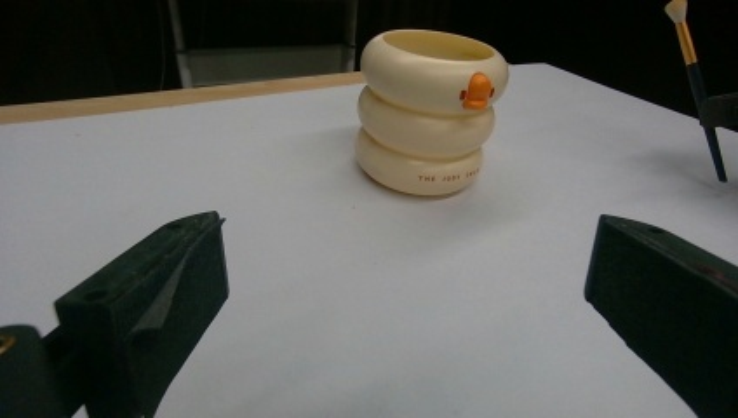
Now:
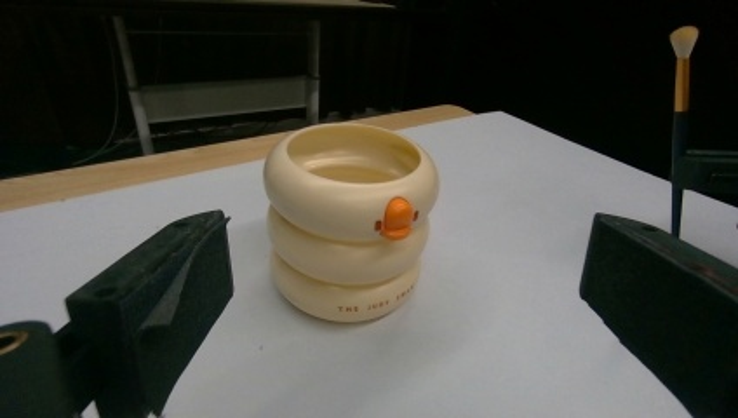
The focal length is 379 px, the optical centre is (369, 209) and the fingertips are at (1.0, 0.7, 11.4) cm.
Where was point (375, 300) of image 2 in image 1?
[449, 173]
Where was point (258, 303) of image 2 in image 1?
[345, 182]
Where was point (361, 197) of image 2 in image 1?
[447, 72]
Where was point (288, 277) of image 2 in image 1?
[374, 154]
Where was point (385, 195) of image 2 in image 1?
[469, 71]
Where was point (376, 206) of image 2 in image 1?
[461, 78]
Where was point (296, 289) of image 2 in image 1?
[382, 164]
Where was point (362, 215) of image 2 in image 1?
[449, 85]
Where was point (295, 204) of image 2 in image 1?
[392, 78]
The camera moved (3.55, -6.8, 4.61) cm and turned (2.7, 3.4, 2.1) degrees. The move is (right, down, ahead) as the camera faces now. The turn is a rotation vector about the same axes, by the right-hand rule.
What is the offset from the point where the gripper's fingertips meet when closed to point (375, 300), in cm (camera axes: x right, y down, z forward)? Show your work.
In image 1: (449, 173)
Lens distortion: small
With the camera's turn undone = (449, 173) rotated by (-2.7, -3.4, -2.1) degrees = (425, 189)
Disparity in y = 189 - 300 = -111 px
Pixels from centre = 189 - 209 = -20 px
Depth = (focal length * move down - pixels from centre * move ahead) / disparity = (379 * (-6.8) - (-20) * 4.61) / (-111) = (-2577.2 - (-92.2)) / (-111) = -2485 / (-111) = 22.4 cm
Right of the camera = (x - centre x) * depth / focal length = (375 - 369) * 22.4 / 379 = 0.4 cm
Down from the camera = (y - centre y) * depth / focal length = (300 - 209) * 22.4 / 379 = 5.4 cm
Offset = (right, down, depth) - fingertips = (0.4, 5.4, 22.4) - (1.0, 0.7, 11.4) = (-0.6, 4.7, 11.0) cm
Between the fingers? no
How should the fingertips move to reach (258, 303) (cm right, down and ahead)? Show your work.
In image 1: (345, 182)
Lens distortion: small
With the camera's turn undone = (345, 182) rotated by (-2.7, -3.4, -2.1) degrees = (322, 201)
Disparity in y = 201 - 303 = -102 px
Pixels from centre = 201 - 209 = -8 px
Depth = (focal length * move down - pixels from centre * move ahead) / disparity = (379 * (-6.8) - (-8) * 4.61) / (-102) = (-2577.2 - (-36.88)) / (-102) = -2540.32 / (-102) = 24.9 cm
Right of the camera = (x - centre x) * depth / focal length = (258 - 369) * 24.9 / 379 = -7.3 cm
Down from the camera = (y - centre y) * depth / focal length = (303 - 209) * 24.9 / 379 = 6.2 cm
Offset = (right, down, depth) - fingertips = (-7.3, 6.2, 24.9) - (1.0, 0.7, 11.4) = (-8.3, 5.5, 13.5) cm
Between the fingers? no
